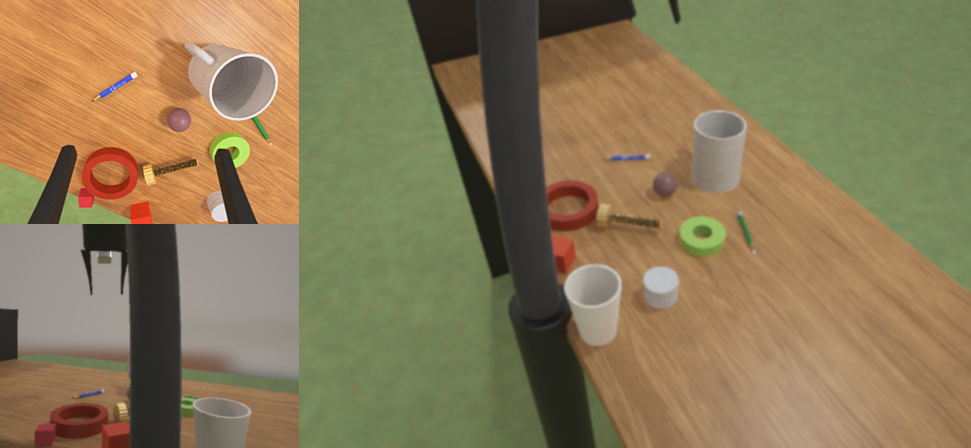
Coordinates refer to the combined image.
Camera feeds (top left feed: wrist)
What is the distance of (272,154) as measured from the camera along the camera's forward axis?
45.3 centimetres

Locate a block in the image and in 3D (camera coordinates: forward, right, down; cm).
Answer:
(85, 198), at (43.5, -12.4, 16.8)

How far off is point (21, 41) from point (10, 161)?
229mm

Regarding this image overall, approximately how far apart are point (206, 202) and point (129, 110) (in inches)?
10.93

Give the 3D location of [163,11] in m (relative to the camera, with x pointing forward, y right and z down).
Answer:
(0.333, 0.021, -0.158)

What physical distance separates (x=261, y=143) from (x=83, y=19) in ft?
1.313

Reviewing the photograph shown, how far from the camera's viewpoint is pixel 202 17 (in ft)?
1.115

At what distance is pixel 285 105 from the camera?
41.2 cm

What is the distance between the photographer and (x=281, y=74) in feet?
1.270

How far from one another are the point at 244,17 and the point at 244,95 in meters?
0.127

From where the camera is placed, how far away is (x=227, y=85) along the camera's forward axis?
38.4cm

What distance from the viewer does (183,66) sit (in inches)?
14.55

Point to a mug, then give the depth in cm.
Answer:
[234, 81], 37.4 cm

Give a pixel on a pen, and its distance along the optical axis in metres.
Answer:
(116, 85), 0.366 metres

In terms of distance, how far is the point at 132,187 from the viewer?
43.3cm

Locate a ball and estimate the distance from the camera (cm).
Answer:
(179, 120), 36.4 cm

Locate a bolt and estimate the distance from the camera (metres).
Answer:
(155, 172), 0.424 metres

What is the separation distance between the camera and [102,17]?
33.1cm

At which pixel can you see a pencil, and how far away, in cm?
[261,128], 41.8 cm

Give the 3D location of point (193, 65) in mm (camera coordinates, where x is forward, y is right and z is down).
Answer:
(342, 71, -74)
